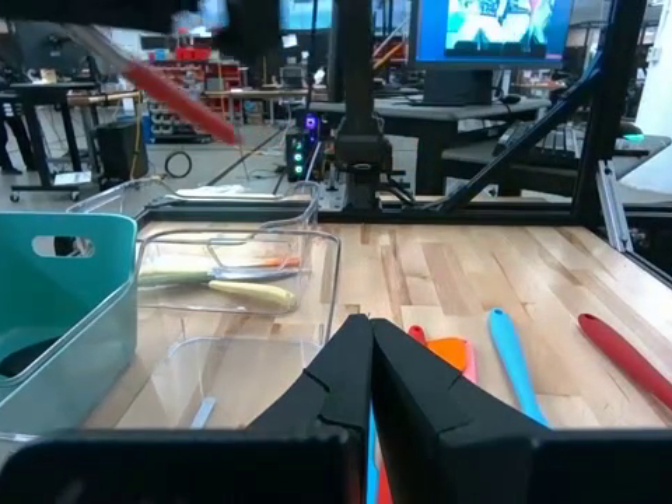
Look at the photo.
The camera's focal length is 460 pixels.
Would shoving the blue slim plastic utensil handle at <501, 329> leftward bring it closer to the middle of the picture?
yes

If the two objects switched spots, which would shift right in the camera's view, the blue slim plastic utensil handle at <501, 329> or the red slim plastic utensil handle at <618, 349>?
the blue slim plastic utensil handle

